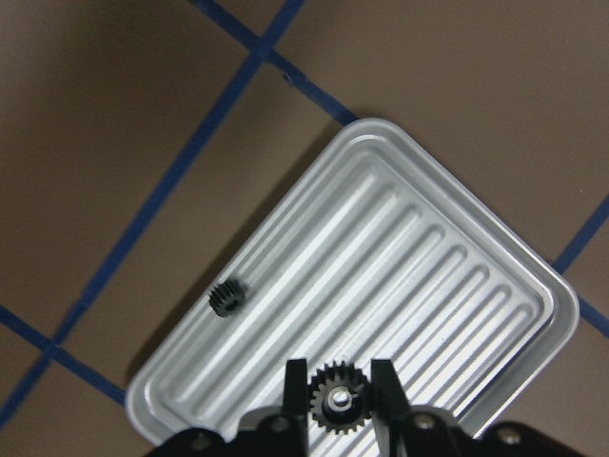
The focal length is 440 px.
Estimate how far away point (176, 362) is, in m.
0.29
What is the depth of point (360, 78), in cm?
27.7
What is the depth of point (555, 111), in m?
0.28
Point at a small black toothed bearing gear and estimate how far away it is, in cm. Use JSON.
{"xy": [226, 295], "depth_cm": 27.3}
